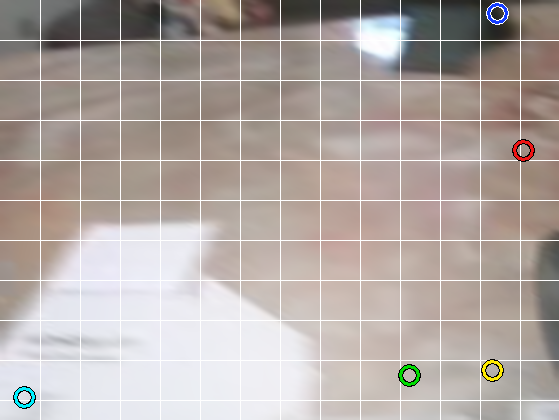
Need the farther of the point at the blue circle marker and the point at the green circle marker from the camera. The point at the blue circle marker.
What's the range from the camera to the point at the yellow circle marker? 0.331 m.
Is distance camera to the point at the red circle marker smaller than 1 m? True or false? True.
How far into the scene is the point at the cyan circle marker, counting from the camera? 0.275 m.
